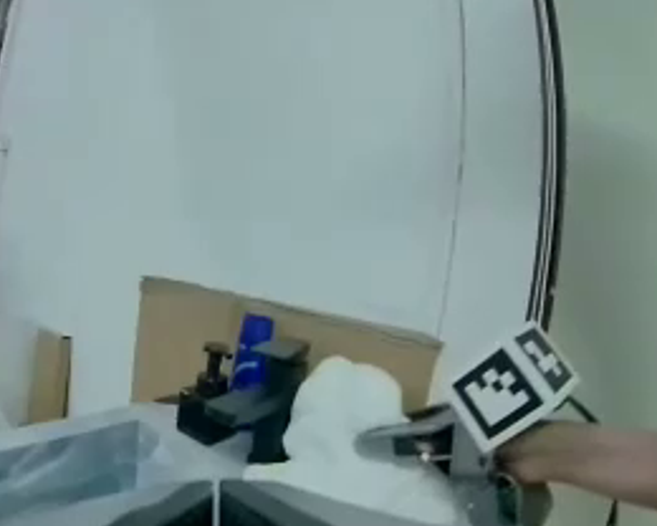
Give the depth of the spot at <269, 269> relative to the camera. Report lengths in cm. 60.5
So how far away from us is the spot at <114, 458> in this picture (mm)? 451
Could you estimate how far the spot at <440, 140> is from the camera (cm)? 49.7
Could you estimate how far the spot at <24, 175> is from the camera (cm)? 118.5
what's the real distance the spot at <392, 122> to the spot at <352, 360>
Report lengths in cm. 32.4
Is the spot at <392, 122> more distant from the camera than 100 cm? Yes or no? no
